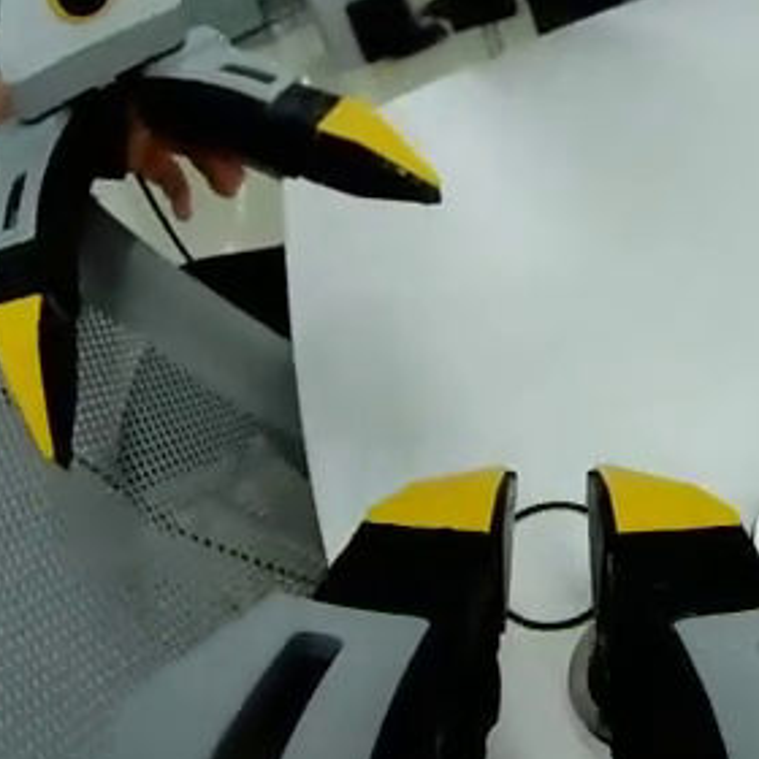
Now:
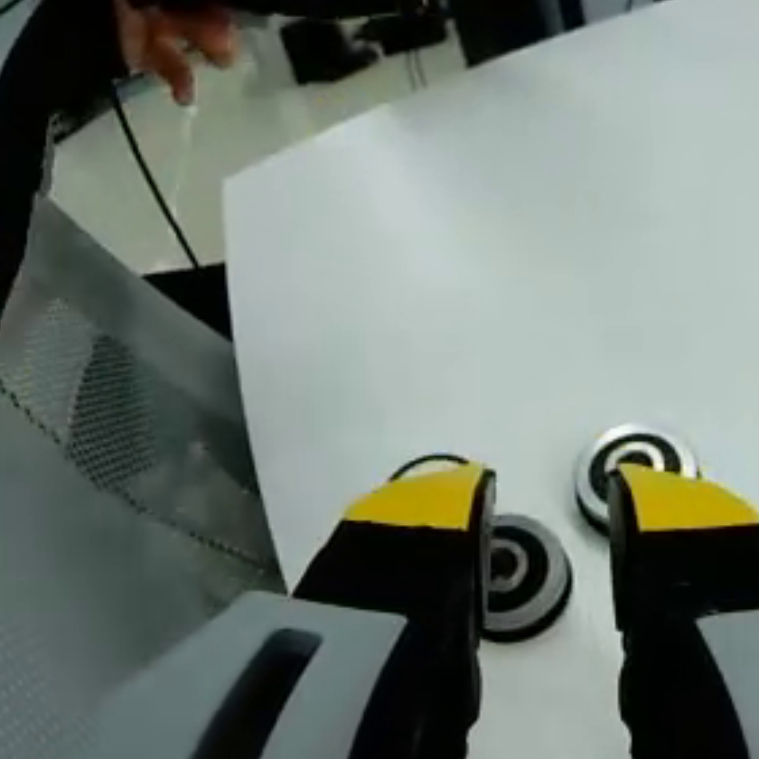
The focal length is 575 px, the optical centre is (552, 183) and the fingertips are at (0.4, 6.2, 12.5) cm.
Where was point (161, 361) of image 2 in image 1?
[204, 367]
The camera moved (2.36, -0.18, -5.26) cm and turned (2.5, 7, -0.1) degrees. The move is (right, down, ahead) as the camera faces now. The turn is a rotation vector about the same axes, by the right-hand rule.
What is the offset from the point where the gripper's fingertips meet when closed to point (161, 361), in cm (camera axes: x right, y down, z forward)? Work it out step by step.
Same point in image 1: (204, 367)
Lens distortion: too large to triangulate
Depth: about 26.2 cm
Right of the camera: about -22.3 cm
Down from the camera: about 10.2 cm
From the fingertips = (right, down, depth) - fingertips = (-22.3, 10.2, 26.2) - (0.4, 6.2, 12.5) = (-22.7, 4.0, 13.7) cm
Between the fingers? no
